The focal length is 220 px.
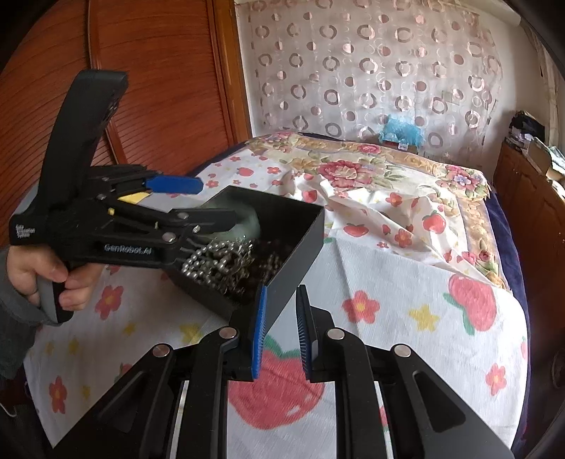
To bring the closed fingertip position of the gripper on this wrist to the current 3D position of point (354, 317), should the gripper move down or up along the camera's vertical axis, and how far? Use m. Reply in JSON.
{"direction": "down", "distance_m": 0.035}

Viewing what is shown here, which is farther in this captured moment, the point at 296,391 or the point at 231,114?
the point at 231,114

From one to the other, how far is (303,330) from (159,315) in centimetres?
18.6

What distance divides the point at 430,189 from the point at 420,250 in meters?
0.520

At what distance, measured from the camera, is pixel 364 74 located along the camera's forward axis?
1323mm

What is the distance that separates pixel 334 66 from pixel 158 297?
2.002m

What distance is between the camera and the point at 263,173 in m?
0.967

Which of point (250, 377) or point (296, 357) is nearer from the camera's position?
point (250, 377)

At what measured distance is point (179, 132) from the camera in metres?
0.899

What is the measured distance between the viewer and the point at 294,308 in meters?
0.195

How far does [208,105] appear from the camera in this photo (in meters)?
0.995

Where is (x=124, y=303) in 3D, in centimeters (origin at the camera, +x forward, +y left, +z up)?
(20.9, 19.4, -8.0)

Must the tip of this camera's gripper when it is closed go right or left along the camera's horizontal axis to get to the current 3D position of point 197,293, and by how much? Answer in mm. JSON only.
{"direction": "left", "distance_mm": 75}

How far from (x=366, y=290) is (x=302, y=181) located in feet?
2.395

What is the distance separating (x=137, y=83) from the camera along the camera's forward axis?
585mm

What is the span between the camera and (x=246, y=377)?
0.066 metres

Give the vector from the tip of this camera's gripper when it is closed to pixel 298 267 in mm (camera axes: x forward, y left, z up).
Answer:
(62, -14, 11)

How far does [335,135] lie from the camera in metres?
1.829

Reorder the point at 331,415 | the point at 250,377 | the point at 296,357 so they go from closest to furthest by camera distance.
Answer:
the point at 250,377 < the point at 331,415 < the point at 296,357

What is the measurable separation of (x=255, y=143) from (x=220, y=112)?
29.5cm

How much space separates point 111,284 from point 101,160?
72.5 centimetres

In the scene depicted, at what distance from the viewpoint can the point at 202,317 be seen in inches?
7.61

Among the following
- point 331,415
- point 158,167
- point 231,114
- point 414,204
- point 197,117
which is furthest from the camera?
point 231,114

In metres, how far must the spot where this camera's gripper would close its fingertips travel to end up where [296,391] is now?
0.083

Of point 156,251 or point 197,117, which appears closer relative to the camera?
point 156,251

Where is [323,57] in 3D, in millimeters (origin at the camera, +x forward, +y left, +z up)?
(1352, -362, 1541)

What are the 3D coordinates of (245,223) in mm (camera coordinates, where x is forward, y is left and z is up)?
(260, 44, 18)
